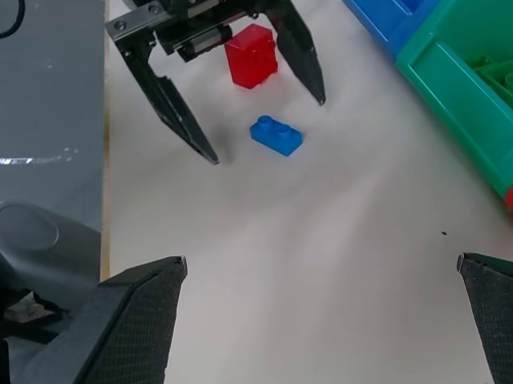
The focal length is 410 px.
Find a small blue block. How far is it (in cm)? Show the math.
Location: (271, 133)
Edges: (255, 125), (299, 146)
Span in the image = sqrt((299 - 255)**2 + (146 - 125)**2) = 49 px
Real span ~ 3.1 cm
Distance = focal length * real span / span in the image = 410 * 3.1 / 49 = 25.9 cm
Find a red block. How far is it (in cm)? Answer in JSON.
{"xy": [250, 49], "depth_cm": 27.6}
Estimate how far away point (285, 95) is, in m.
0.292
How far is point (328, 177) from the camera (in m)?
0.250
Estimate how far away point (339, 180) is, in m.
0.248
